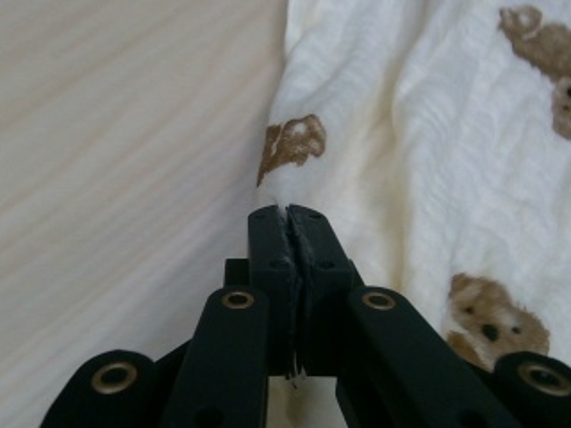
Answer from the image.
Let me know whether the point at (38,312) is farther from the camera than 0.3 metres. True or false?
false
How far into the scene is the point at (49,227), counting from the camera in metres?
approximately 0.138 metres
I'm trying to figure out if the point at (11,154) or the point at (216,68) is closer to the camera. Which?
the point at (11,154)
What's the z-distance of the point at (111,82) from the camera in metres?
approximately 0.171 metres
